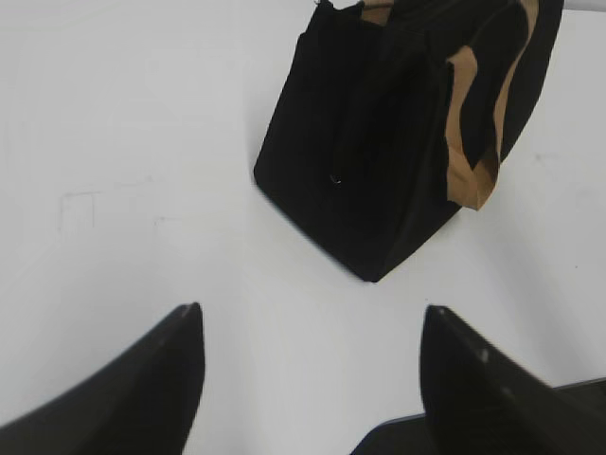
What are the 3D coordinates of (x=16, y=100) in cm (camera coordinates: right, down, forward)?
(-29.0, -11.3, 46.9)

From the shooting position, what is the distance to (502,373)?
0.08 metres

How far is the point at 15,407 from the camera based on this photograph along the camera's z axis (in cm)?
31.5

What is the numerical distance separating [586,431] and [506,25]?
11.42 inches

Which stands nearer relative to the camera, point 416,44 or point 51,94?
point 416,44

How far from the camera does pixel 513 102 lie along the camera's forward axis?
1.148 feet

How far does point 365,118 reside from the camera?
32.6cm

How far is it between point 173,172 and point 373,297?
0.22 metres

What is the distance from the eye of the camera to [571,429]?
69 millimetres

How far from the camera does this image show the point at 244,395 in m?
0.34

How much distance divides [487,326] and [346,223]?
0.485 feet

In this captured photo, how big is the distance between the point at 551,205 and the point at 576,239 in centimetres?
4.4

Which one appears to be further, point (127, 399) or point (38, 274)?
point (38, 274)

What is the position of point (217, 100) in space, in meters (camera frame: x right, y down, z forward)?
(-0.098, -0.126, 0.513)

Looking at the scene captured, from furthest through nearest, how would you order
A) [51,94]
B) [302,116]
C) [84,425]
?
[51,94] → [302,116] → [84,425]

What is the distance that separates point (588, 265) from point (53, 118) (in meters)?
0.54

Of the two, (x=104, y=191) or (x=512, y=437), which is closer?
(x=512, y=437)

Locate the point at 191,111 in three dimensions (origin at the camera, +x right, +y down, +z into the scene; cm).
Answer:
(-12.2, -10.9, 49.7)

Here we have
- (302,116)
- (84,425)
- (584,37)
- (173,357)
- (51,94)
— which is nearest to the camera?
(84,425)

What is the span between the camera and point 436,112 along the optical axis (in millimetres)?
295

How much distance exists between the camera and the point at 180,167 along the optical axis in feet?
1.48

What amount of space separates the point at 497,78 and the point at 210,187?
263 millimetres

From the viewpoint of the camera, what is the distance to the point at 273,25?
61.1cm
